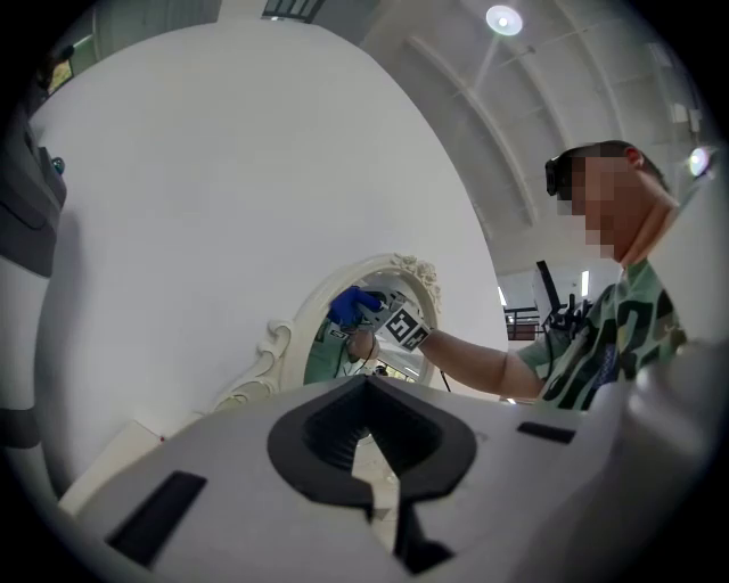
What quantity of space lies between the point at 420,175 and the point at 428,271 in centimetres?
60.0

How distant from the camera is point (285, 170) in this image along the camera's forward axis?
1.299ft

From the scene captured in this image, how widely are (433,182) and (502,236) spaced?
492.3 centimetres

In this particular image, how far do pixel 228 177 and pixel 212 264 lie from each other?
0.747ft

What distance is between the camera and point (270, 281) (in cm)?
35.6

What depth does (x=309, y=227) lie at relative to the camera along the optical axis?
42.0cm

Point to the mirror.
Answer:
(342, 347)

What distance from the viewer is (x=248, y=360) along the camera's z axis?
0.310m

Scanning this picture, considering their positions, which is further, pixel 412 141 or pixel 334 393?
pixel 412 141

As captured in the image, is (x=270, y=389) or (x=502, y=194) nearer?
(x=270, y=389)

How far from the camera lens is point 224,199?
0.307 m

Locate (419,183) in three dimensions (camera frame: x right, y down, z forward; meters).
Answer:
(0.279, -0.552, 0.786)

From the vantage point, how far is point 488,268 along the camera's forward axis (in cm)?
126.4

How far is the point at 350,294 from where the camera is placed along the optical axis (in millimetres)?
408

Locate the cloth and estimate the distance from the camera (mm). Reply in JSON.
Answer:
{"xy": [350, 304], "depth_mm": 409}

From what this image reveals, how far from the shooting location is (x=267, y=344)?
31.8 cm

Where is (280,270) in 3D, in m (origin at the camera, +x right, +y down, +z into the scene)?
(-0.196, -0.046, 0.371)

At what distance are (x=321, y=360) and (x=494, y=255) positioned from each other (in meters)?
6.099

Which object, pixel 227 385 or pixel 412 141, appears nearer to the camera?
pixel 227 385
